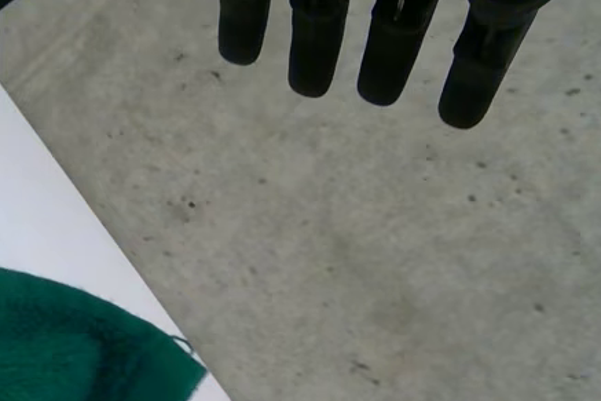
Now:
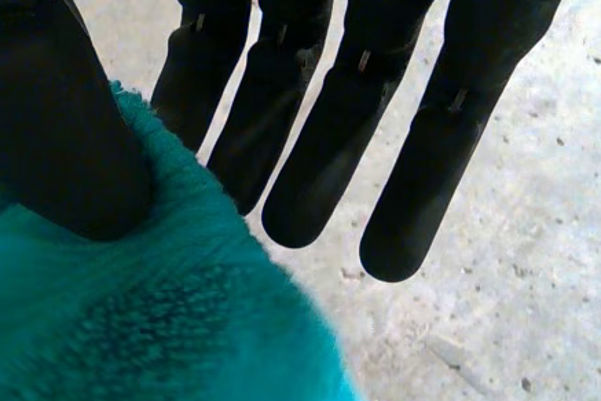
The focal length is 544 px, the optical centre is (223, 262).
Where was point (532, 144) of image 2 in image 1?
out of view
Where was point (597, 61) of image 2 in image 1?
out of view
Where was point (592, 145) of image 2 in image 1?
out of view
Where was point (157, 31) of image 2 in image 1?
out of view
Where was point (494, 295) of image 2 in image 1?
out of view
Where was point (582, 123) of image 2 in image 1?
out of view
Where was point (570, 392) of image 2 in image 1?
out of view
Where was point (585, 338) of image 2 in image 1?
out of view
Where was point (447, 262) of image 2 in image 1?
out of view
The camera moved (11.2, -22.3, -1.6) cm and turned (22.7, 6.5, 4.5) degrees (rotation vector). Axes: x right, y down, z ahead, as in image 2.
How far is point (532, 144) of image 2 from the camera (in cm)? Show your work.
Same point in image 1: out of view, so can't triangulate
Estimated depth ≈ 59.0 cm
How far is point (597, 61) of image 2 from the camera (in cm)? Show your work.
Same point in image 1: out of view, so can't triangulate
Estimated depth ≈ 61.4 cm
